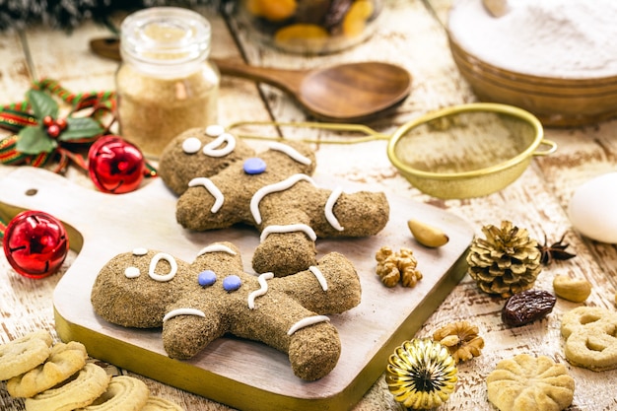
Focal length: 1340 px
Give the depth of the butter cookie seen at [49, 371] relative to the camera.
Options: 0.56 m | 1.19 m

0.56 m

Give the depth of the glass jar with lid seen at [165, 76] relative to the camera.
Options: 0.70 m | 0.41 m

0.70 m

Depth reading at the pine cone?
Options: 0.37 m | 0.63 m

0.63 m

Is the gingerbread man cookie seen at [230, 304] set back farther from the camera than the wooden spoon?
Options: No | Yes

No

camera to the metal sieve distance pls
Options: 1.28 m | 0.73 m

0.73 m

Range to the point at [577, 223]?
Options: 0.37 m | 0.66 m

0.66 m

